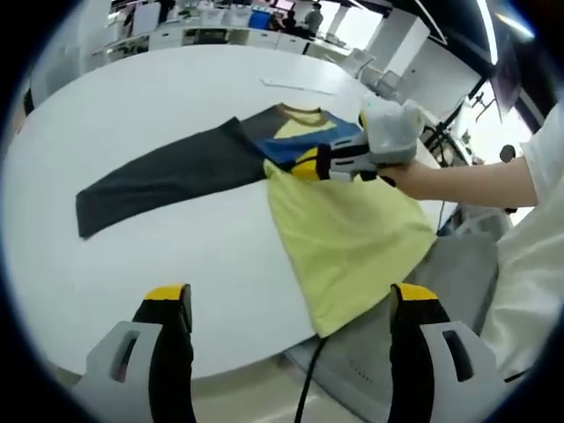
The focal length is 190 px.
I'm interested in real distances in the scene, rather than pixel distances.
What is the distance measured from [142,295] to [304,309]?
0.191 m

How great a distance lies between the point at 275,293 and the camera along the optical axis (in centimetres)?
19.9

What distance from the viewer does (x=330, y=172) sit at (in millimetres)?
249

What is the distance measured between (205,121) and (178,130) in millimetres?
58

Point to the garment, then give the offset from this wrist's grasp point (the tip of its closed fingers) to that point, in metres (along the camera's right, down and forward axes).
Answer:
[344, 238], offset (0.082, -0.005, 0.137)

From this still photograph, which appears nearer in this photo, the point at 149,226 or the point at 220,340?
the point at 220,340

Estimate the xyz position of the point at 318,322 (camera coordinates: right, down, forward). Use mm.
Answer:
(35, 137, 191)

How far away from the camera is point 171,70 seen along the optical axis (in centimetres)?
39.5

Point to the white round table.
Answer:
[132,97]

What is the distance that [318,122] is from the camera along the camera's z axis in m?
0.420

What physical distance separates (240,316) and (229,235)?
0.318 feet

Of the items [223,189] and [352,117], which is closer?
[223,189]

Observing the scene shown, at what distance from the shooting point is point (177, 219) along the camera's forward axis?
7.97 inches

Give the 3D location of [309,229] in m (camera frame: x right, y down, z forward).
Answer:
(0.027, 0.030, 0.251)

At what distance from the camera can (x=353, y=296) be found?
222 mm

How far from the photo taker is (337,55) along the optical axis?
2.154 metres

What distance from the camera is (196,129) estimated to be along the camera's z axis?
0.951 ft

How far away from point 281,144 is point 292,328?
288 mm

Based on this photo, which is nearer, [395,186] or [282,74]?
[395,186]
